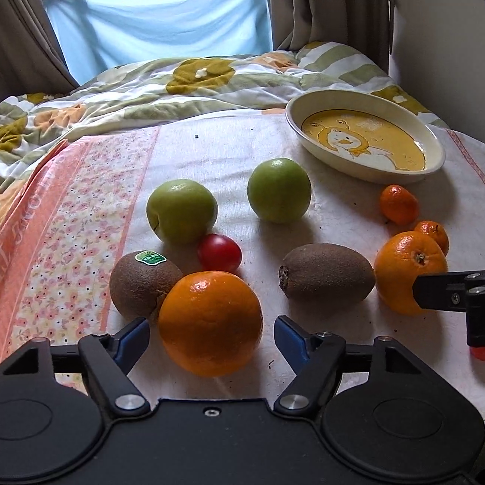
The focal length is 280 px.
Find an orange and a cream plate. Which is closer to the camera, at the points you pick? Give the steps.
Orange: pixel (211, 313), depth ≈ 13.1 cm
Cream plate: pixel (379, 171), depth ≈ 20.9 cm
Comparison: 13.1 < 20.9
Closer to the camera: orange
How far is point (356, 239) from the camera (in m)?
0.212
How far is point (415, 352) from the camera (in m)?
0.150
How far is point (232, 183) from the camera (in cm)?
27.1
